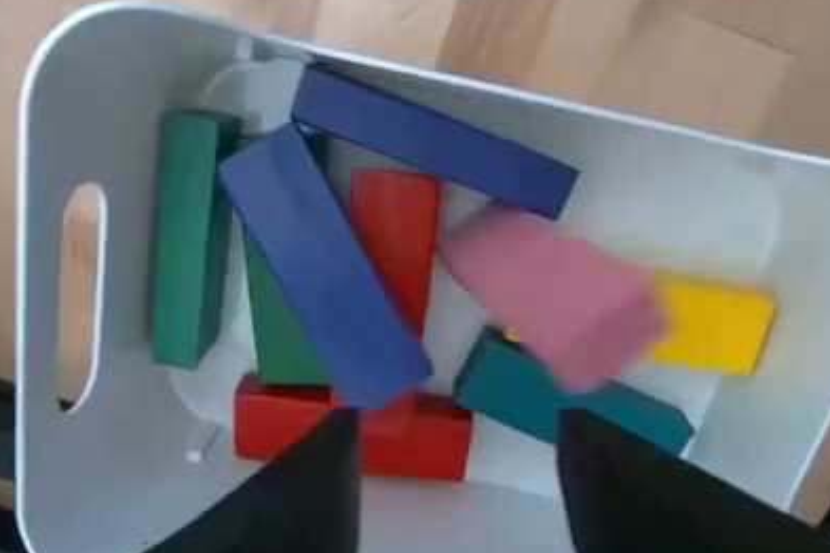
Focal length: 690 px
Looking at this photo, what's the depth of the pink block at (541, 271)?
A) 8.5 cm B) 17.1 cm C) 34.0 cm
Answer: B
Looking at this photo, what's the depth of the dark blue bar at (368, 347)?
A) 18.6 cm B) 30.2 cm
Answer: A
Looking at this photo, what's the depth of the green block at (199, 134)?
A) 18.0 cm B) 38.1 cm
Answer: A
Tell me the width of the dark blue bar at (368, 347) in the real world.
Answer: 2.3 cm
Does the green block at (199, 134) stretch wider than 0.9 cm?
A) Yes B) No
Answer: A
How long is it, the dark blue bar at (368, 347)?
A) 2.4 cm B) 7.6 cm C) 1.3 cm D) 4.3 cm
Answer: B
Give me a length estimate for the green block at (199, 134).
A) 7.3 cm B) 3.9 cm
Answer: A
